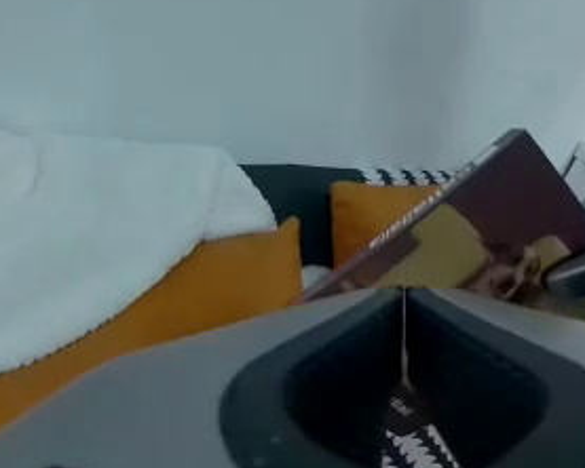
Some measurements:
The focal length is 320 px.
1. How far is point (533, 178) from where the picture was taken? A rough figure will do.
Its depth is about 16 cm.
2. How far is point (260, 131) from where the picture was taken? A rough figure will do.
Its depth is about 48 cm.
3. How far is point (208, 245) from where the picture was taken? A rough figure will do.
Its depth is about 41 cm.
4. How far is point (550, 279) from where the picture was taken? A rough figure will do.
Its depth is about 18 cm.
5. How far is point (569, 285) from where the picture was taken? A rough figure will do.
Its depth is about 17 cm.
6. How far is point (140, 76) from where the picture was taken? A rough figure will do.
Its depth is about 37 cm.
